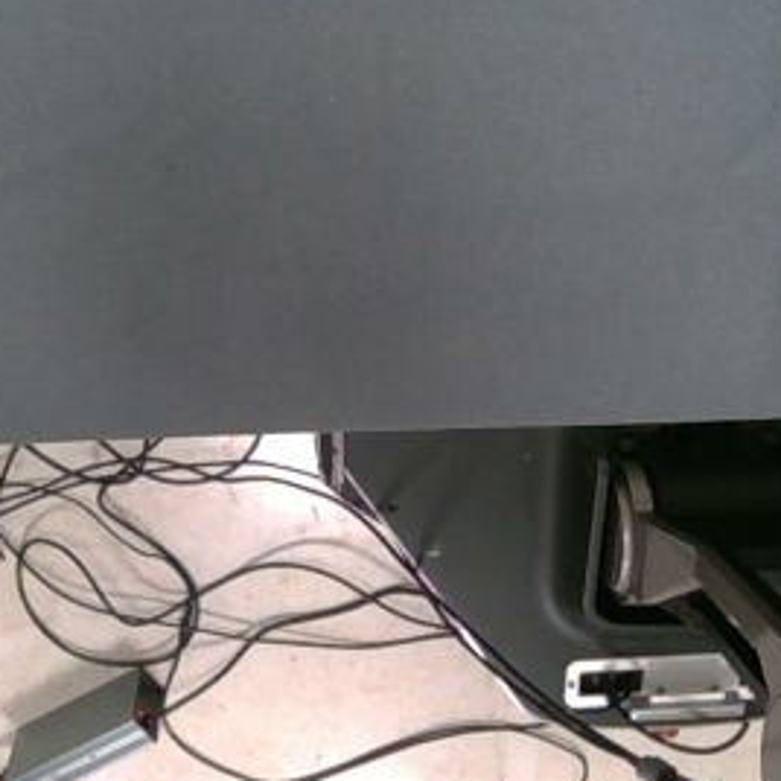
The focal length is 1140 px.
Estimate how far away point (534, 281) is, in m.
0.25
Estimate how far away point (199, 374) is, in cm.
25.8
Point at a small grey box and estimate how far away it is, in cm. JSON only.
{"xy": [103, 727], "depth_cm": 137.4}
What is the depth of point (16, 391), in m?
0.26
